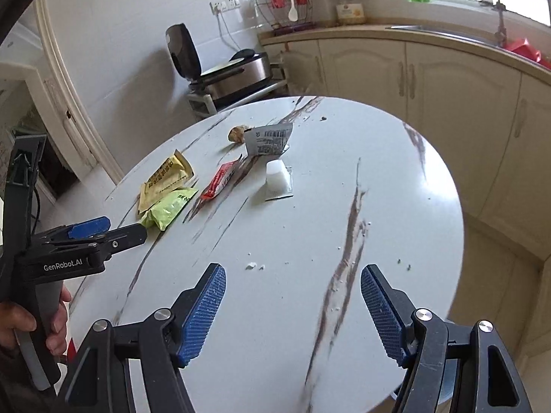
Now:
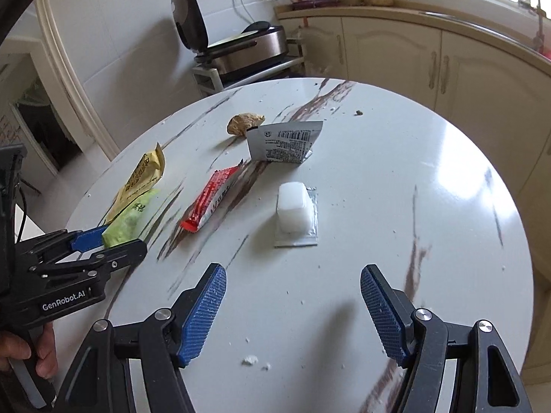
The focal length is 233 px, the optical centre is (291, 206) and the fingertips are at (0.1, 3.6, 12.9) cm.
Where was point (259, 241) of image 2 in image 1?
[256, 199]
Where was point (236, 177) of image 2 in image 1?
[237, 166]
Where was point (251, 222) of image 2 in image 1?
[249, 190]
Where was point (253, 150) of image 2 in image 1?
[249, 147]
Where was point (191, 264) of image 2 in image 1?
[209, 220]
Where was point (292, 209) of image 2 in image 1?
[275, 173]
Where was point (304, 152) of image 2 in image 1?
[283, 145]
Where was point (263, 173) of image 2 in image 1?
[256, 163]
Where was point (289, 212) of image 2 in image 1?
[273, 176]
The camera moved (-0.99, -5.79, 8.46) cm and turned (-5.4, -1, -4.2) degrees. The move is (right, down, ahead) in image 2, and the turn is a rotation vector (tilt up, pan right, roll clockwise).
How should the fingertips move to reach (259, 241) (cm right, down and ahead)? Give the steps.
Same point in image 1: (256, 199)
Lens distortion: small
With the camera's turn undone = (256, 199) rotated by (5.4, 1, 4.2) degrees = (261, 175)
Shift in y = 175 - 241 = -66 px
Pixels from centre = 175 - 206 = -31 px
Depth = (focal length * move down - pixels from centre * move ahead) / shift = (233 * (-5.79) - (-31) * 8.46) / (-66) = (-1349.07 - (-262.26)) / (-66) = -1086.81 / (-66) = 16.5 cm
Right of the camera = (x - centre x) * depth / focal length = (259 - 291) * 16.5 / 233 = -2.3 cm
Down from the camera = (y - centre y) * depth / focal length = (241 - 206) * 16.5 / 233 = 2.5 cm
From the fingertips = (right, down, depth) - fingertips = (-2.3, 2.5, 16.5) - (0.1, 3.6, 12.9) = (-2.4, -1.1, 3.6) cm
Between the fingers? no
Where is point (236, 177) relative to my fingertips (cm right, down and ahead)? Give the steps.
Same point in image 1: (237, 166)
Lens distortion: small
With the camera's turn undone = (237, 166) rotated by (5.4, 1, 4.2) degrees = (244, 139)
Shift in y = 139 - 177 = -38 px
Pixels from centre = 139 - 206 = -67 px
Depth = (focal length * move down - pixels from centre * move ahead) / shift = (233 * (-5.79) - (-67) * 8.46) / (-38) = (-1349.07 - (-566.82)) / (-38) = -782.25 / (-38) = 20.6 cm
Right of the camera ≈ -5.0 cm
Down from the camera ≈ -2.7 cm
From the fingertips = (right, down, depth) - fingertips = (-5.0, -2.7, 20.6) - (0.1, 3.6, 12.9) = (-5.1, -6.3, 7.7) cm
Between the fingers? no
